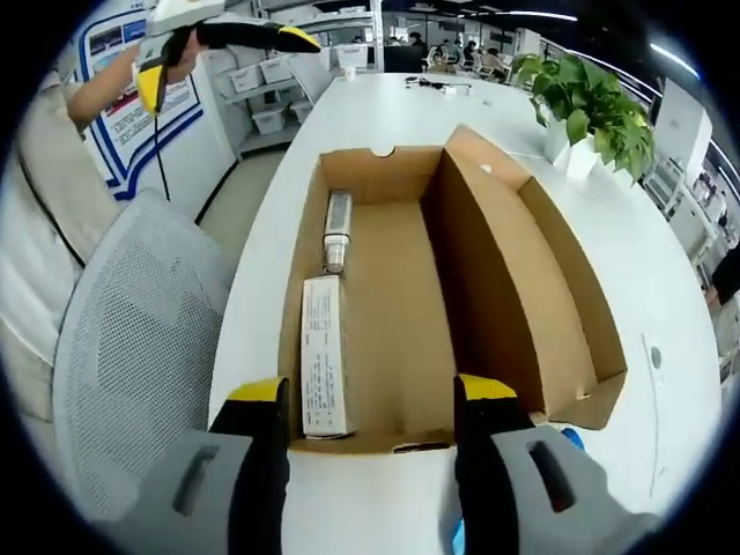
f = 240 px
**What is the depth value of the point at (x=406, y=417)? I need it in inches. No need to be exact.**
7in

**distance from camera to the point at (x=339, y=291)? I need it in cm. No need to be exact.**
18cm

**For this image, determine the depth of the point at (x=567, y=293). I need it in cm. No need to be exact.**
21cm

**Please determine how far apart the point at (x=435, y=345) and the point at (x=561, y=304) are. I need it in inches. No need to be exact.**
5in

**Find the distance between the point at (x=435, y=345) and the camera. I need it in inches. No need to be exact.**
8in

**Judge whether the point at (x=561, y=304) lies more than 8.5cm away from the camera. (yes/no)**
yes

